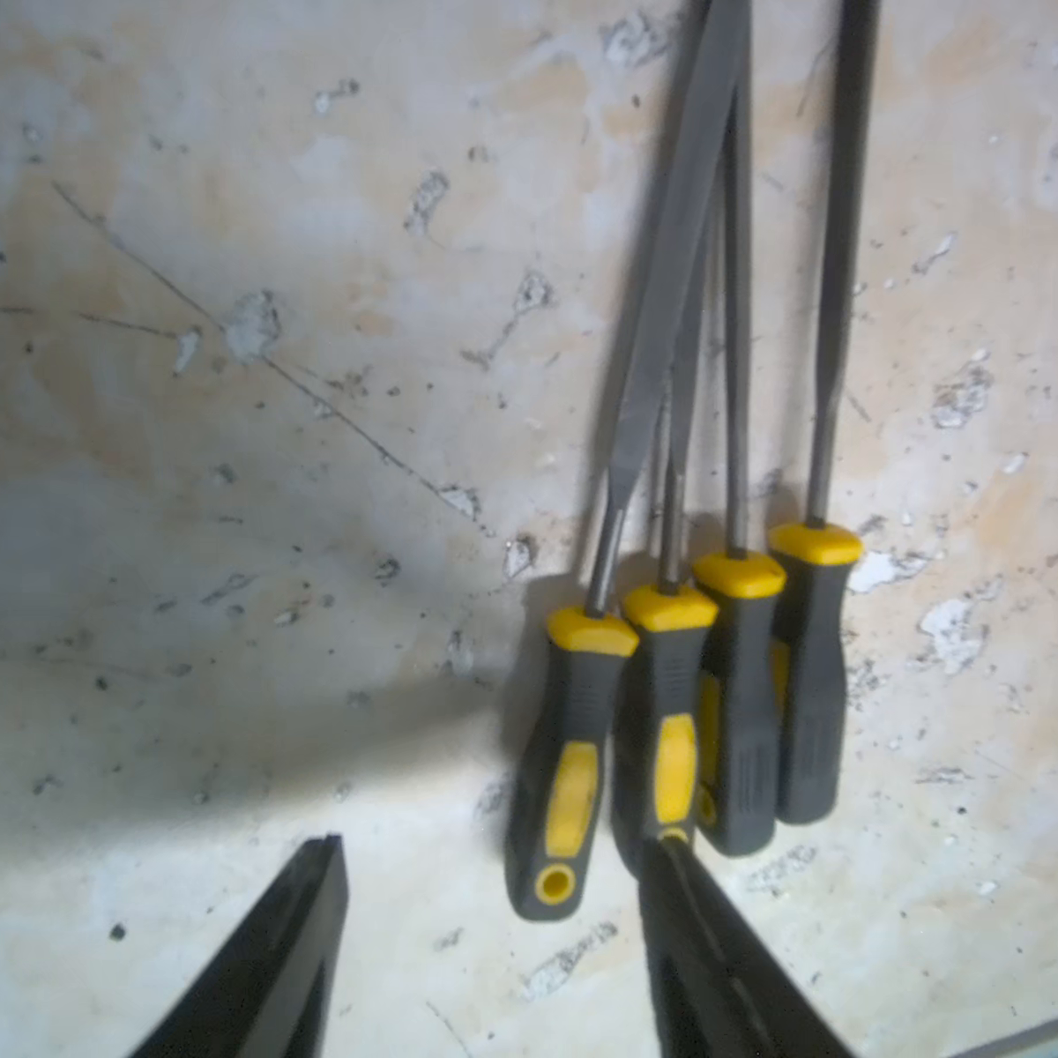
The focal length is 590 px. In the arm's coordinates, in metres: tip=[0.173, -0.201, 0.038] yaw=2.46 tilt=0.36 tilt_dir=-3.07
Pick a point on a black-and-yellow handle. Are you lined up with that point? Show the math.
Black-and-yellow handle: pixel (815, 553)
Going straight down, the gripper lands at: (470, 763)
Offset right in the image ~ 0.065 m
Offset up in the image ~ 0.040 m
Image right, in the arm's axes = (cos(yaw), sin(yaw)) = (cos(2.46), sin(2.46)) = (-0.777, 0.630)
Image up, in the arm's axes = (-sin(yaw), cos(yaw)) = (-0.630, -0.777)
Move = offset right * image right + offset up * image up = 0.065 * (-0.777, 0.630) + 0.040 * (-0.630, -0.777) = (-0.076, 0.010) m
New position = tip + move = (0.173, -0.201) + (-0.076, 0.010) = (0.097, -0.191) m
Length of the move = sqrt((-0.076)**2 + 0.010**2) = 0.077 m
Lined up (within 0.02 m)? 0.077 >= 0.02, so no
